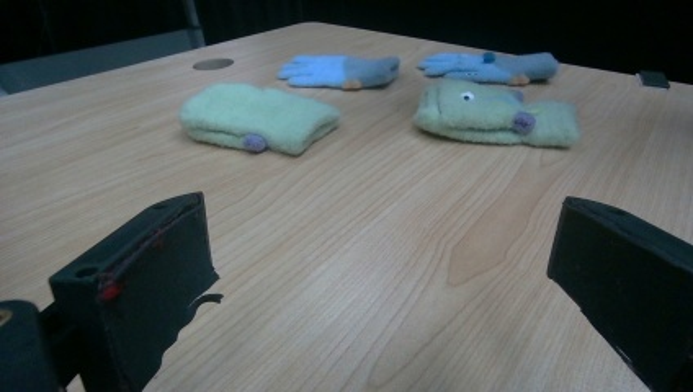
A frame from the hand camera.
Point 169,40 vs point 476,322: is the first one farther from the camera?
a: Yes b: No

a

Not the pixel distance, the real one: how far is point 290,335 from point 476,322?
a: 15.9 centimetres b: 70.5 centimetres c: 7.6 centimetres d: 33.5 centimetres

c

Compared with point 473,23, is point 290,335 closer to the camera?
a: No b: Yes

b

